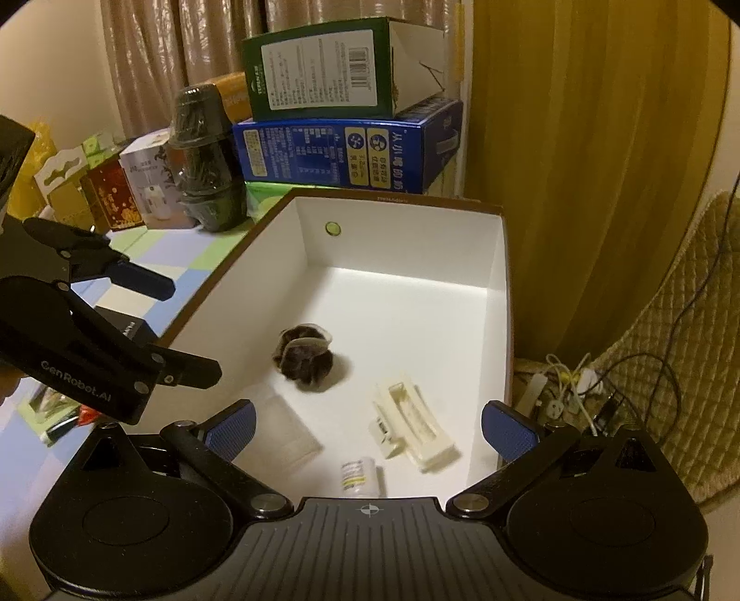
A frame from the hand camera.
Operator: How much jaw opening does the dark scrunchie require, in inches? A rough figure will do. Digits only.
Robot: 2
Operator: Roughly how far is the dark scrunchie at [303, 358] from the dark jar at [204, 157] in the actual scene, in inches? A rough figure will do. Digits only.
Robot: 15
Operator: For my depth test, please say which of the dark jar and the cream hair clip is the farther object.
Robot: dark jar
